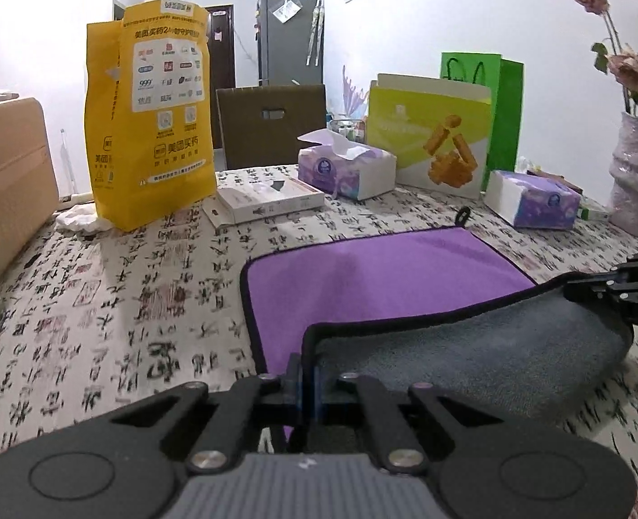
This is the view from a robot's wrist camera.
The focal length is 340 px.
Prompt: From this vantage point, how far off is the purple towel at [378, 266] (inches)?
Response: around 12.9 inches

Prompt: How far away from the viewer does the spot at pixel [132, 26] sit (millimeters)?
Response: around 295 millimeters

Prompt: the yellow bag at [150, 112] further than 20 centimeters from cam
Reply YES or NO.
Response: YES

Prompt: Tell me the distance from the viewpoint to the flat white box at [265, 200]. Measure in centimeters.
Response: around 43.1 centimeters

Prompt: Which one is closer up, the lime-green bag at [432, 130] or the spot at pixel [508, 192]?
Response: the spot at pixel [508, 192]

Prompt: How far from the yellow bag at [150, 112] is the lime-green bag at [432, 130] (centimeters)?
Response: around 42.5 centimeters

